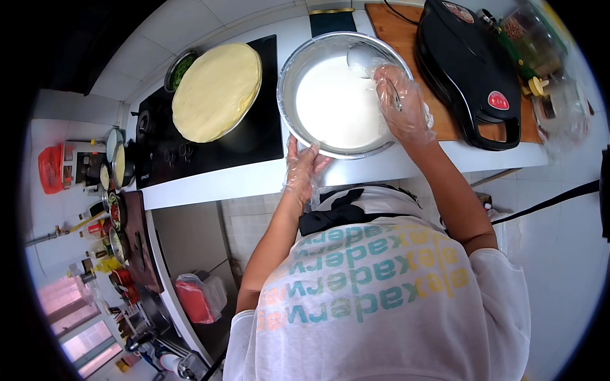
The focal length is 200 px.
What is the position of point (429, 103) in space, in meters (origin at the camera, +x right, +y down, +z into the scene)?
(0.283, -0.233, 0.404)

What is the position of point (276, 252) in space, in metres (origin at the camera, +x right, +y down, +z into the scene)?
(-0.074, 0.098, 0.317)

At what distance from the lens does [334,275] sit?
0.18 meters

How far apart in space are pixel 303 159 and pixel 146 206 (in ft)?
2.69

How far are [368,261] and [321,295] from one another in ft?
0.19

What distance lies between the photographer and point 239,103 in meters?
0.39

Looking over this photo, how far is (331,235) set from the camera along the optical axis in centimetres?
25.9

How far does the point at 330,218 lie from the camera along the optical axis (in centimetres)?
28.3

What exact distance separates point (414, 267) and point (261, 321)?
16.9 centimetres

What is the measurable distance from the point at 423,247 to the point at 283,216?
238 millimetres

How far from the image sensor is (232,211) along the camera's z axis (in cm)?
140.3

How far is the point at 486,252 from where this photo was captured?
175 mm

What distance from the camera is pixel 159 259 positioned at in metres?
0.65

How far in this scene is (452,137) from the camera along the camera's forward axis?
15.96 inches

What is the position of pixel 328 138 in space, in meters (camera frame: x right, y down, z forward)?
(0.020, -0.126, 0.426)

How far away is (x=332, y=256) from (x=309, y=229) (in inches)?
3.67

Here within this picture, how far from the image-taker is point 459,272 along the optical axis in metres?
0.14
